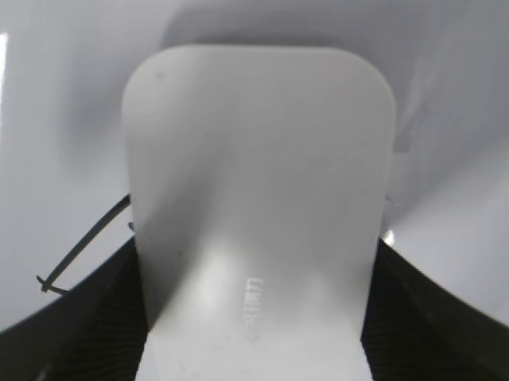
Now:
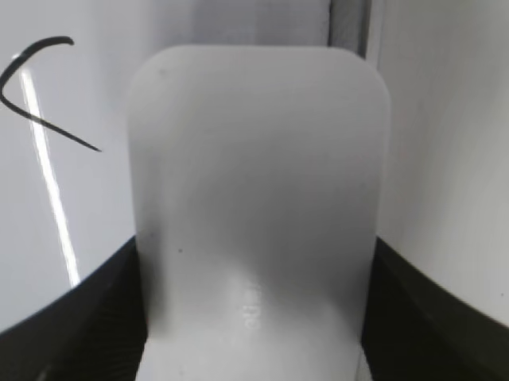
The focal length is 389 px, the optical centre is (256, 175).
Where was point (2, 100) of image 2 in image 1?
out of view
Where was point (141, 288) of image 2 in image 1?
on the gripper
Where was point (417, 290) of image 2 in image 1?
on the gripper
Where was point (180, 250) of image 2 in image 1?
moved
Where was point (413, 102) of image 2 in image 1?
out of view
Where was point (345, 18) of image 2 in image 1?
out of view
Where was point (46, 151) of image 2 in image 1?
out of view
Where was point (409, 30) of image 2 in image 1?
out of view
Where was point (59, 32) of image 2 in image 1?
out of view
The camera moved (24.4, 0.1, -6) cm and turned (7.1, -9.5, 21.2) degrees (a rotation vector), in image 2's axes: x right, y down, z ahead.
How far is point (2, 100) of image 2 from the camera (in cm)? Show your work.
In image 1: out of view, so can't triangulate
Depth ≈ 17.2 cm
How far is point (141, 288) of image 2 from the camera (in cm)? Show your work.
In image 1: it moves with the camera, so can't triangulate
Depth ≈ 10.2 cm
